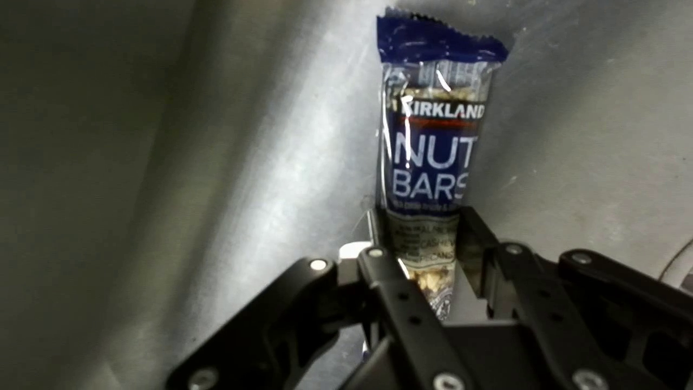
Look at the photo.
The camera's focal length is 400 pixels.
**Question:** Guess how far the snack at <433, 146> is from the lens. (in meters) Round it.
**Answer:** The camera is 0.14 m from the snack at <433, 146>.

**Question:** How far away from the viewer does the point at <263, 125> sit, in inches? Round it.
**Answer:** Its depth is about 6 in.

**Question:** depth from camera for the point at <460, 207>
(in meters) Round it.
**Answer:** Around 0.16 m.

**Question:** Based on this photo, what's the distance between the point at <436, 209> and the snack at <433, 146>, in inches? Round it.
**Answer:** It's about 1 in.

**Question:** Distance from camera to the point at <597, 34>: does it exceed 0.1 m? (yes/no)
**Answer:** Yes.

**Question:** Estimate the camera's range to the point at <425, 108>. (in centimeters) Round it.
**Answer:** The depth is 13 cm.

